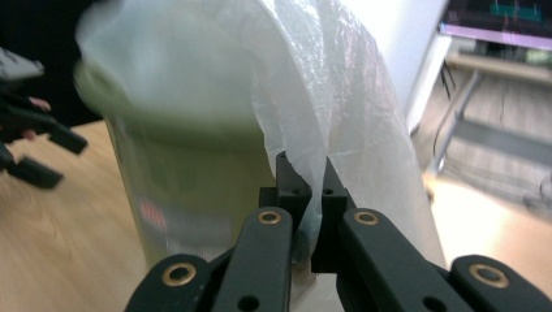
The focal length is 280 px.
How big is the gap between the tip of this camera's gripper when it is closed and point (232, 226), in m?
0.084

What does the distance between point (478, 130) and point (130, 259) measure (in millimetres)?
1892

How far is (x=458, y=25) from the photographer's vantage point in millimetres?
1454

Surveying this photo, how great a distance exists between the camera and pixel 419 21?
4.912 feet

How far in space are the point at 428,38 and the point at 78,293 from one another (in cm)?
177.9

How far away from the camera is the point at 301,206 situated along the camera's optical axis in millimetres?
82

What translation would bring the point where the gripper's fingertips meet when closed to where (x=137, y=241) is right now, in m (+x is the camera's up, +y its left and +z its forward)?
(-0.086, 0.162, 0.201)

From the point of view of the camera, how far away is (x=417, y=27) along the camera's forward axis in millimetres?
1516

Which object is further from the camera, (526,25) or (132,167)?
(526,25)

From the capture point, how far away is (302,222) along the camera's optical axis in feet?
0.272

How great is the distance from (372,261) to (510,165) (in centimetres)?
257.7

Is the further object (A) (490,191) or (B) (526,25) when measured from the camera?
(A) (490,191)

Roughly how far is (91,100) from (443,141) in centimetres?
193.9

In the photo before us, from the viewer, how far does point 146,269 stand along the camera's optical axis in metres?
0.283

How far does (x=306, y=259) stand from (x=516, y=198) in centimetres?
211.3

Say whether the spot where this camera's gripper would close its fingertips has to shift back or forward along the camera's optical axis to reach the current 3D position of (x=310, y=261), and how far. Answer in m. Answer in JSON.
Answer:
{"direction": "back", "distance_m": 0.029}

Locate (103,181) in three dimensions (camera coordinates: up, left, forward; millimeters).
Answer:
(-35, 243, 398)

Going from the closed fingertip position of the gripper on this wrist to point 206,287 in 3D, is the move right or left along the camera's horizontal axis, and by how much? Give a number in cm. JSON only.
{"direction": "left", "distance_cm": 2.2}

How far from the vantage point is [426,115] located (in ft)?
9.157

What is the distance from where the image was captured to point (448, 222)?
1.335ft

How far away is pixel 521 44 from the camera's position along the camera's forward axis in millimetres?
1377

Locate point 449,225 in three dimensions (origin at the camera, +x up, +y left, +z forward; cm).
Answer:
(-9.9, -25.2, 40.3)

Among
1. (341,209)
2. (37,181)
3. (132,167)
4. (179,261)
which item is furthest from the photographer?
(37,181)

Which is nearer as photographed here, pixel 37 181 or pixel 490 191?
pixel 37 181

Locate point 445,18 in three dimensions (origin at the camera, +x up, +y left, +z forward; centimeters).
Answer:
(72.3, -89.6, 146.7)

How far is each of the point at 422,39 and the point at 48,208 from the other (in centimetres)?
175.1

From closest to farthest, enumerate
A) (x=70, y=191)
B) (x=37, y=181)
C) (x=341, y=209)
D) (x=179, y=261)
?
(x=179, y=261), (x=341, y=209), (x=37, y=181), (x=70, y=191)
